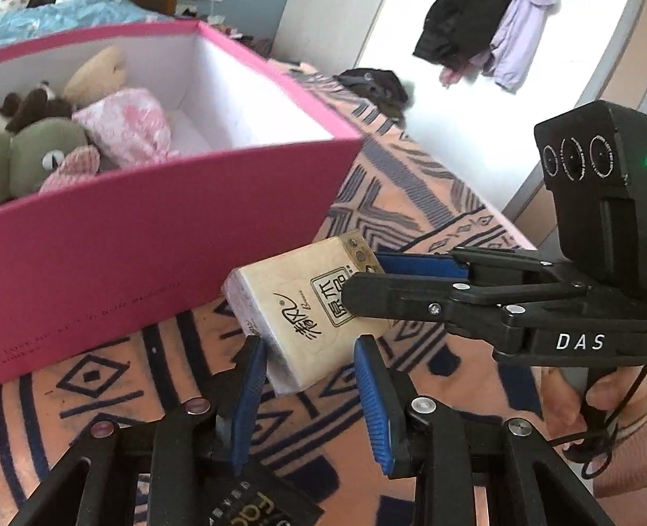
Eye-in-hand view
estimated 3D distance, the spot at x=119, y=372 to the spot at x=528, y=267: 9 in
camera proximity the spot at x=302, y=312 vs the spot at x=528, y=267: The spot at x=302, y=312
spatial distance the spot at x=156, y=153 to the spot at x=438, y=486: 10 in
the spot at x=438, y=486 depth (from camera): 2 in
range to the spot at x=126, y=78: 9 in
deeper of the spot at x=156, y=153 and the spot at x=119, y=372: The spot at x=156, y=153
